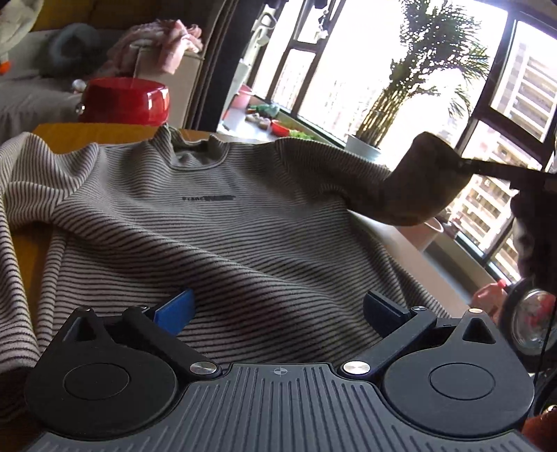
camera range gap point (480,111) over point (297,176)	1.1 m.
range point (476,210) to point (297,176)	2.0 m.
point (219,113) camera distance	1.5 m.
